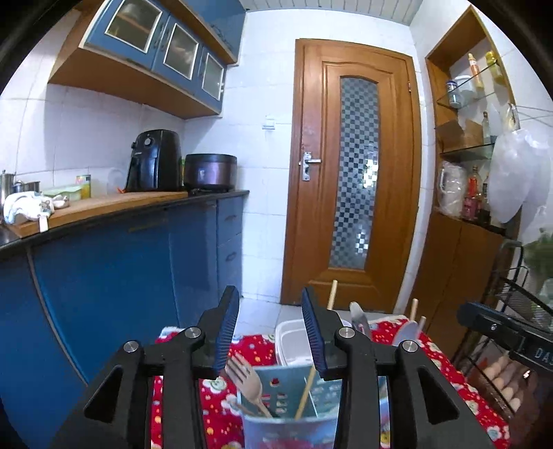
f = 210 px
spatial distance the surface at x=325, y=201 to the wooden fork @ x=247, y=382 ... 1.22m
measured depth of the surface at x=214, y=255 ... 1.03m
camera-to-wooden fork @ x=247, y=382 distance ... 0.15m
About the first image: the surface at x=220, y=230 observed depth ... 1.07m
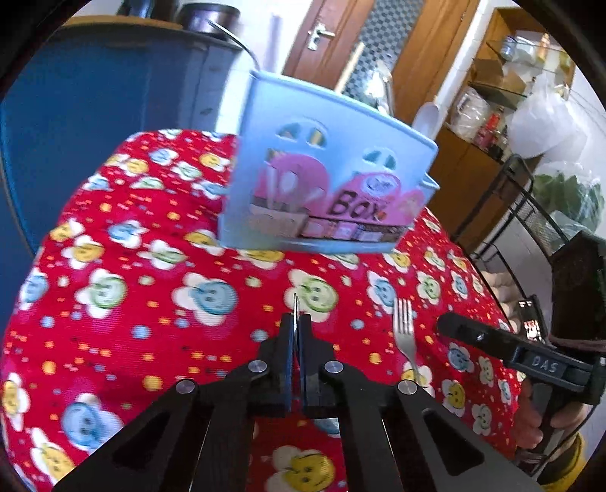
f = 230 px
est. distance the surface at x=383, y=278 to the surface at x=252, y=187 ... 0.14m
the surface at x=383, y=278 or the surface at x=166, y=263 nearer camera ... The surface at x=166, y=263
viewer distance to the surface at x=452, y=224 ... 0.85m
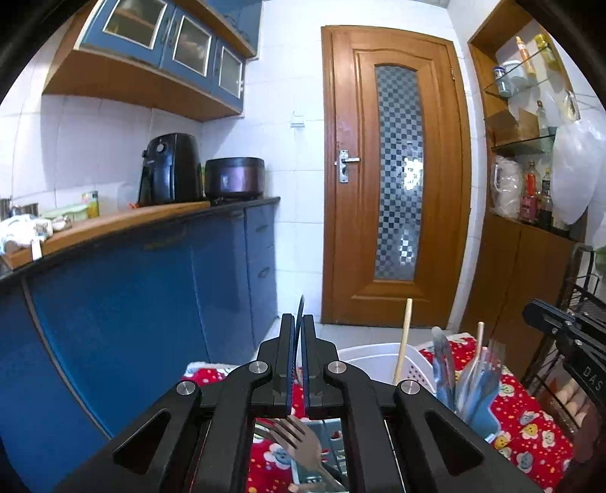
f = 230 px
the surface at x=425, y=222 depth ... 1.16m
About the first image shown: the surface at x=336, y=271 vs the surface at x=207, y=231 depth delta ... 0.43m
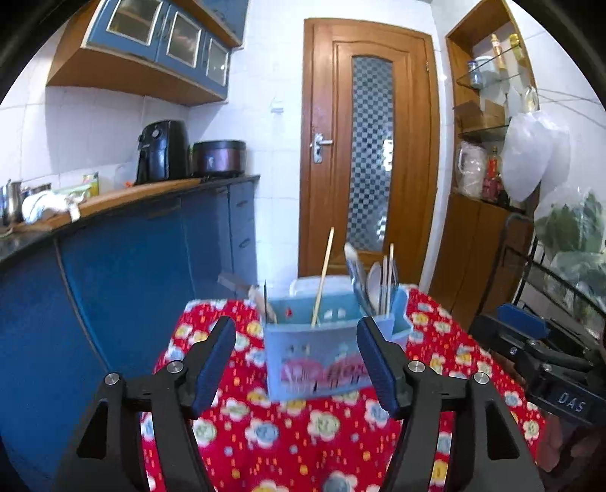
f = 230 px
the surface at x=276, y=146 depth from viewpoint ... 1.32m
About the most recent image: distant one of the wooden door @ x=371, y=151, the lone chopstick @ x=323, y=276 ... The wooden door
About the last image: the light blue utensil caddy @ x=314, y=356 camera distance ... 0.24m
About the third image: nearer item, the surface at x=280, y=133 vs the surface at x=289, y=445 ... The surface at x=289, y=445
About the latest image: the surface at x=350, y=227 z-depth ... 1.43m
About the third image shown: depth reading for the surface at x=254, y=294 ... 1.13m
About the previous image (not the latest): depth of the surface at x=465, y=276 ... 1.17m
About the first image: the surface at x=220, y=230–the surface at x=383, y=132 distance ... 1.15m
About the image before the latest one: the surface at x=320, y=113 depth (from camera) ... 1.12m
